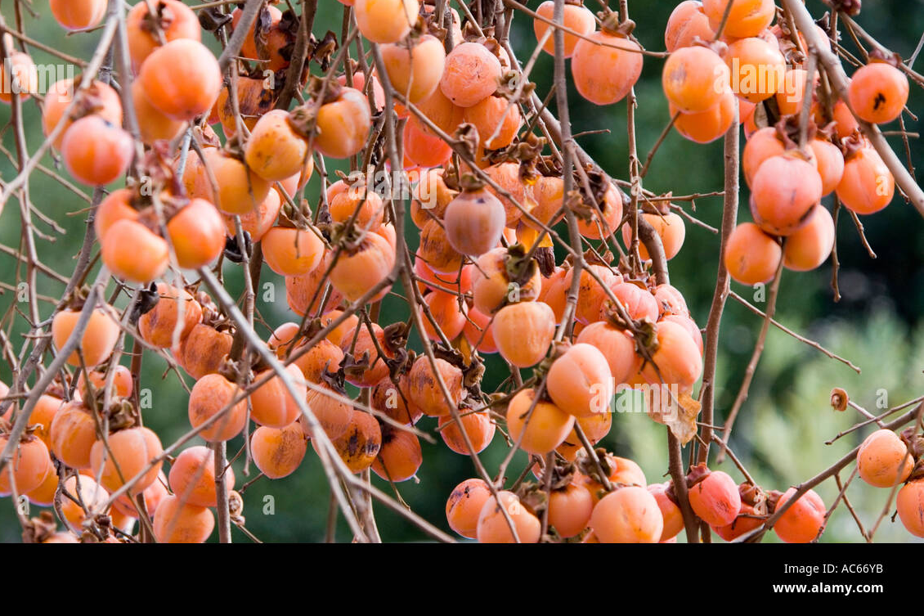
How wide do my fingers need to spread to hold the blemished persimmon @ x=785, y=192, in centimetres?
6.0 centimetres
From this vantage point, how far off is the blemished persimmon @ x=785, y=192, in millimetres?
1091 millimetres
